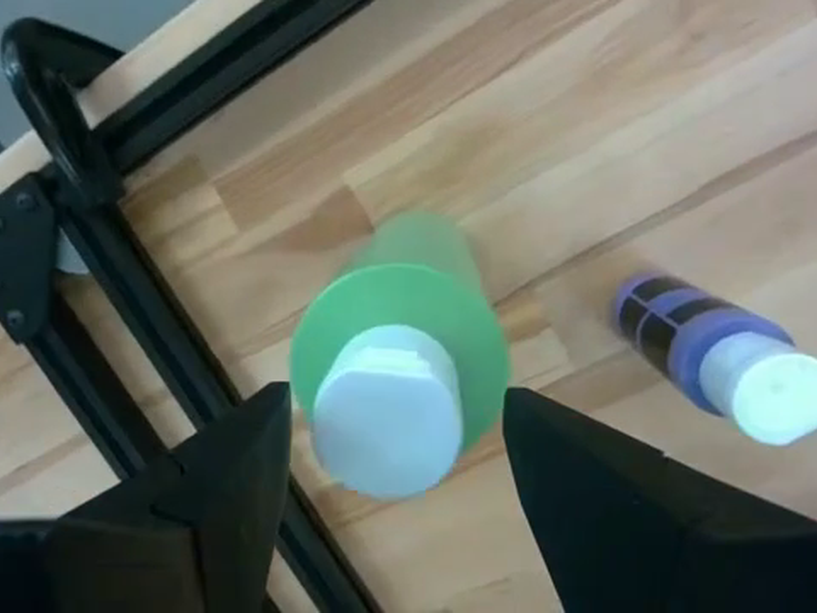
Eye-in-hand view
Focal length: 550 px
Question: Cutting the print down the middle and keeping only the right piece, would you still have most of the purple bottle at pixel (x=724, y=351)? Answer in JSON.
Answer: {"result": "yes"}

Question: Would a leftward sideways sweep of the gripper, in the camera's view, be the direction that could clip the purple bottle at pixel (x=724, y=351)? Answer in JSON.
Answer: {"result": "no"}

